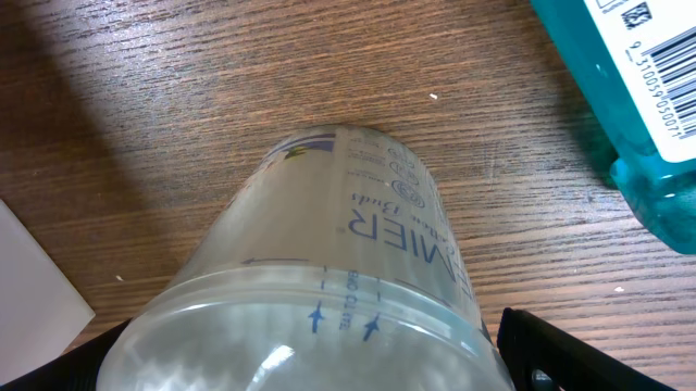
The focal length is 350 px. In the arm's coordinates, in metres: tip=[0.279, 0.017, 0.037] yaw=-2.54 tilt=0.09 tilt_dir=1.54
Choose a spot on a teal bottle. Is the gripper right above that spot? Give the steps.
Teal bottle: at (624, 39)
Going straight down, the gripper lands at: (351, 223)
Offset right in the image ≈ 0.059 m
Offset up in the image ≈ 0.070 m
Image right, in the arm's axes = (cos(yaw), sin(yaw)) = (cos(-2.54), sin(-2.54)) = (-0.824, -0.566)
Image up, in the arm's axes = (-sin(yaw), cos(yaw)) = (0.566, -0.824)
Move = offset right × image right + offset up × image up = 0.059 × (-0.824, -0.566) + 0.070 × (0.566, -0.824) = (-0.009, -0.091) m
Goal = tip + move = (0.279, 0.017) + (-0.009, -0.091) = (0.270, -0.074) m
Length of the move = √((-0.009)² + (-0.091)²) = 0.091 m
Lined up (within 0.02 m)? 0.091 ≥ 0.02, so no
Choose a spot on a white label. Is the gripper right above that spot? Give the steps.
White label: at (646, 27)
Going straight down, the gripper lands at: (351, 223)
Offset right in the image ≈ 0.061 m
Offset up in the image ≈ 0.072 m
Image right, in the arm's axes = (cos(yaw), sin(yaw)) = (cos(-2.54), sin(-2.54)) = (-0.824, -0.566)
Image up, in the arm's axes = (-sin(yaw), cos(yaw)) = (0.566, -0.824)
Move = offset right × image right + offset up × image up = 0.061 × (-0.824, -0.566) + 0.072 × (0.566, -0.824) = (-0.010, -0.094) m
Goal = tip + move = (0.279, 0.017) + (-0.010, -0.094) = (0.269, -0.077) m
Length of the move = √((-0.010)² + (-0.094)²) = 0.095 m
Lined up (within 0.02 m)? 0.095 ≥ 0.02, so no
